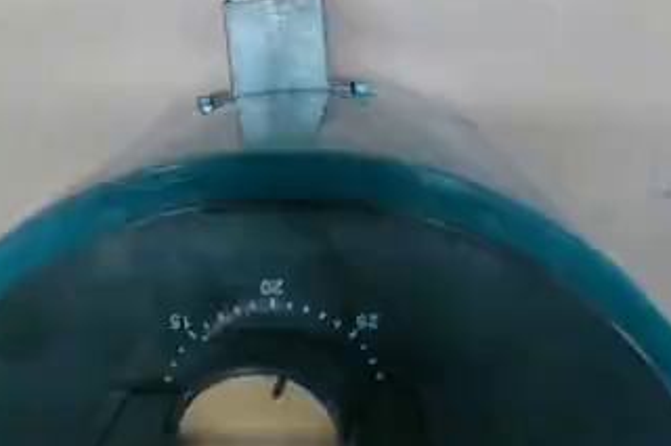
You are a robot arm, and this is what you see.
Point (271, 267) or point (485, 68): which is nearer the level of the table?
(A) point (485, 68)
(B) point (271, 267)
A
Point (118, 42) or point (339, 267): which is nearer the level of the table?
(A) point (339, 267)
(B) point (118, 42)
B
